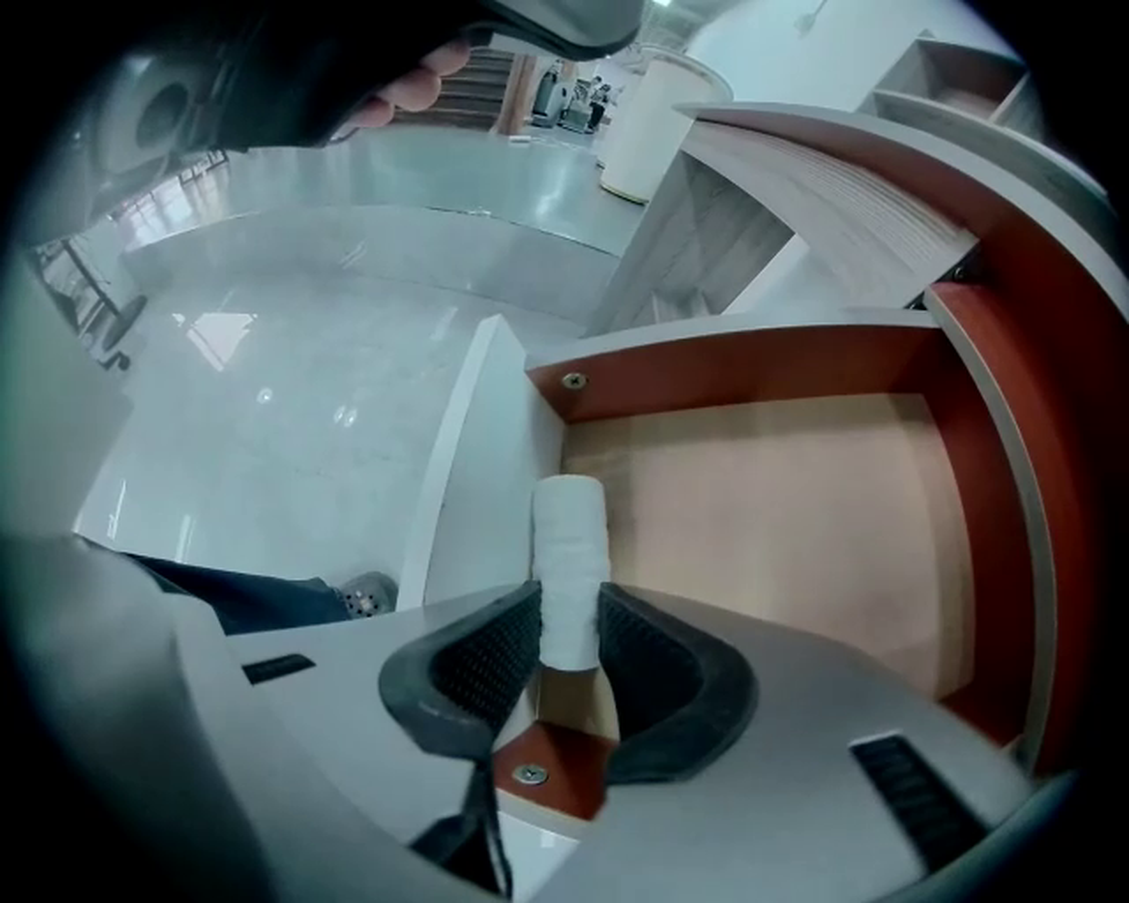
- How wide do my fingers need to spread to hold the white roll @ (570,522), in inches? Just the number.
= 1.3
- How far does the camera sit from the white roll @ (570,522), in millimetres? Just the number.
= 113
